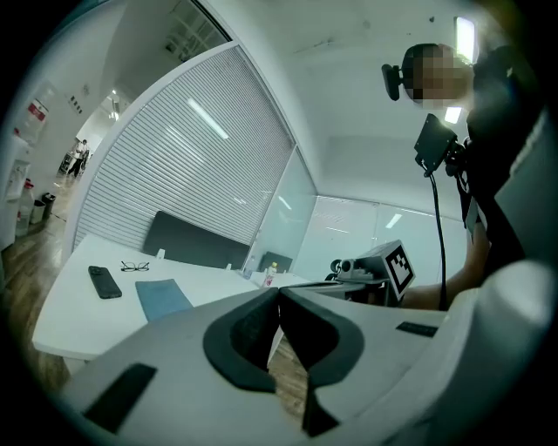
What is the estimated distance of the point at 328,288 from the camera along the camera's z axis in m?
0.129

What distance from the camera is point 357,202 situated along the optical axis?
7.040 ft

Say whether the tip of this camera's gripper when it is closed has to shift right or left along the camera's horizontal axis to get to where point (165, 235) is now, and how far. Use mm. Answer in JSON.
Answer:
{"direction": "left", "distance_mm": 614}

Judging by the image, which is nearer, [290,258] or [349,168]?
[290,258]

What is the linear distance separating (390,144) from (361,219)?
1.879 metres

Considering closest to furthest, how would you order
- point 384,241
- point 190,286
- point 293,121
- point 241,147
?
point 190,286, point 241,147, point 293,121, point 384,241

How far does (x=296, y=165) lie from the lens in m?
1.637

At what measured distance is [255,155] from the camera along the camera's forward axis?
104.8 centimetres

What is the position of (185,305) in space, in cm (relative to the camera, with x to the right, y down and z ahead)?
(-29.9, 27.1, 32.8)

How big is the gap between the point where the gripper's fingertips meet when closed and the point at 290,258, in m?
1.952

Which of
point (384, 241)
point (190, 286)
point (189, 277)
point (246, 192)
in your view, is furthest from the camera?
point (384, 241)

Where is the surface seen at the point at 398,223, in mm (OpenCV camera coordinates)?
(1971, 33, 1708)

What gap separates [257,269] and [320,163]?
209.0 cm

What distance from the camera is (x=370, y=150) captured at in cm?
219.3

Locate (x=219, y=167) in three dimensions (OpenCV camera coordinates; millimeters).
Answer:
(-400, -366, 814)

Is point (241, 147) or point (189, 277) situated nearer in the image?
point (189, 277)

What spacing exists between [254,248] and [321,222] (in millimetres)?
1464

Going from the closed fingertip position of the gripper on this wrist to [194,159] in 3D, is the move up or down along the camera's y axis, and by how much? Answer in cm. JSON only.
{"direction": "up", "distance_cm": 42.2}

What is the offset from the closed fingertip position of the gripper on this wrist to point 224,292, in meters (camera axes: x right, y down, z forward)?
(-0.284, 0.312, 0.492)

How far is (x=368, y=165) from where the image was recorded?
6.964 feet

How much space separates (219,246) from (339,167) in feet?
8.264

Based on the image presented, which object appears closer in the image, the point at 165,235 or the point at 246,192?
the point at 165,235

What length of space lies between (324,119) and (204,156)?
2550 mm

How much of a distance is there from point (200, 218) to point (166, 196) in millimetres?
244

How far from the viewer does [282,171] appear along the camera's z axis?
4.624 feet

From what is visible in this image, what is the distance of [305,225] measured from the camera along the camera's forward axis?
2243mm

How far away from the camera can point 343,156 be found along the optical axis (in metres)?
2.393
